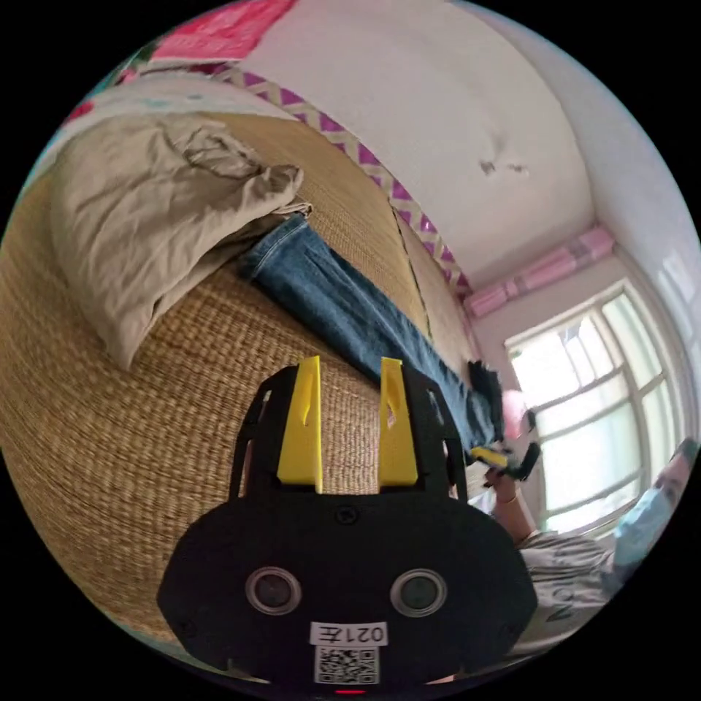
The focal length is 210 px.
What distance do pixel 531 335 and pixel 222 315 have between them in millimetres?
2647

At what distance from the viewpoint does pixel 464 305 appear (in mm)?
2296

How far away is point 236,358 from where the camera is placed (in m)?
0.178

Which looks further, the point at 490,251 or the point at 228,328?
the point at 490,251

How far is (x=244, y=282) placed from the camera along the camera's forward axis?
0.213 m

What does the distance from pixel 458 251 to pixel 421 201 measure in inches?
27.68

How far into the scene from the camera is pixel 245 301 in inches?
8.13

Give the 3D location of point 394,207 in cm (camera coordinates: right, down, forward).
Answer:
(36.6, -133.8, 155.9)

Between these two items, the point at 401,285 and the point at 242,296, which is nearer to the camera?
the point at 242,296

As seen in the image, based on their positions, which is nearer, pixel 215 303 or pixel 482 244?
pixel 215 303

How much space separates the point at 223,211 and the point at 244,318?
11.3 cm

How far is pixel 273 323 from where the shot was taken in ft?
0.737

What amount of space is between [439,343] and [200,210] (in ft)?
2.500

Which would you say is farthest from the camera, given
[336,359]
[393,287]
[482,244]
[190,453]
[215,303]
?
[482,244]

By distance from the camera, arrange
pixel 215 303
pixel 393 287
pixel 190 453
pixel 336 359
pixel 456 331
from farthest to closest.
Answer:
pixel 456 331
pixel 393 287
pixel 336 359
pixel 215 303
pixel 190 453

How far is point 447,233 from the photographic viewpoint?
1743mm

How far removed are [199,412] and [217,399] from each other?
2.0cm

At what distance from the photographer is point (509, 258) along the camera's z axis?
1.819m

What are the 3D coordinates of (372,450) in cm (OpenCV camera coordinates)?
(2.4, 12.8, 25.8)

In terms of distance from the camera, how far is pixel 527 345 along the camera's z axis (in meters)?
1.799

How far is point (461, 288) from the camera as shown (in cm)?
229.6

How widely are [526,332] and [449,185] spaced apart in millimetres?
1672

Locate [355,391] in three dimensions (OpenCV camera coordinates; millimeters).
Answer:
(1, 51, 280)
